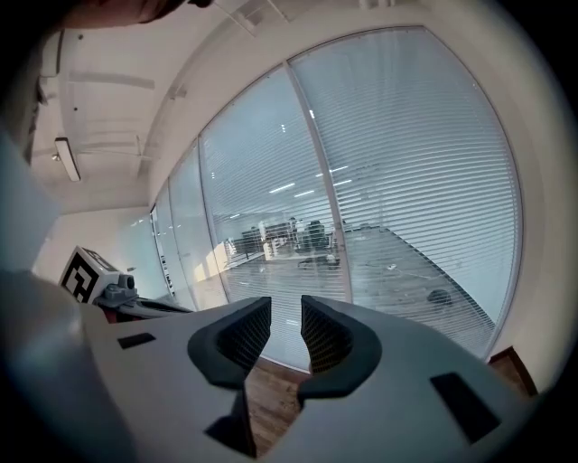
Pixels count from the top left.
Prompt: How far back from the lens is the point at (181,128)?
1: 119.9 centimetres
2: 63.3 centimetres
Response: 1

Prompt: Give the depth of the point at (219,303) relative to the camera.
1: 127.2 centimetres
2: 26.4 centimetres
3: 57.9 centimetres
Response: 1

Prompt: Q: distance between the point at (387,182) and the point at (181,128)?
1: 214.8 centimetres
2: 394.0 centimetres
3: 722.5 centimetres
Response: 1

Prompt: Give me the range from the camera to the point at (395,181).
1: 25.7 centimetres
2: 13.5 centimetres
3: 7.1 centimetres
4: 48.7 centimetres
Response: 4

